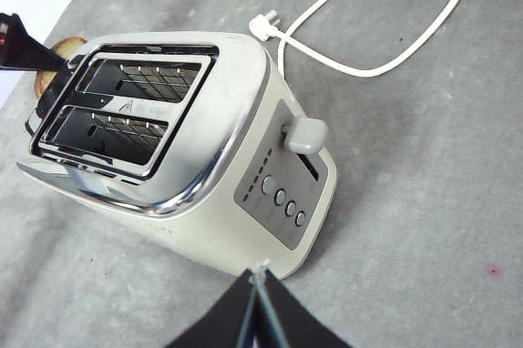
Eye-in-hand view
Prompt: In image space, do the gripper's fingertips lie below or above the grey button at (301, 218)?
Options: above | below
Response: below

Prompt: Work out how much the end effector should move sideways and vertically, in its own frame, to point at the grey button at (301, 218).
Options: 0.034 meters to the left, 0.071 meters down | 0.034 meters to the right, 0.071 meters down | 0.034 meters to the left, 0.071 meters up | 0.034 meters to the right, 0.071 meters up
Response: 0.034 meters to the right, 0.071 meters down

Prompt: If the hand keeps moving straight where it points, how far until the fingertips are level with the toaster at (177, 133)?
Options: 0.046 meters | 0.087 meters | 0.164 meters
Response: 0.164 meters

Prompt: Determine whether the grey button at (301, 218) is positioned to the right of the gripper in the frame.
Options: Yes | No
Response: Yes

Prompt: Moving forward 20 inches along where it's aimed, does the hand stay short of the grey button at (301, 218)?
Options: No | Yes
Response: No

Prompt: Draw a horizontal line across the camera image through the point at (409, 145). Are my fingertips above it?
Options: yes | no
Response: no

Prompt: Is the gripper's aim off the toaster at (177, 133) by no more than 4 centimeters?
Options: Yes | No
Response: No

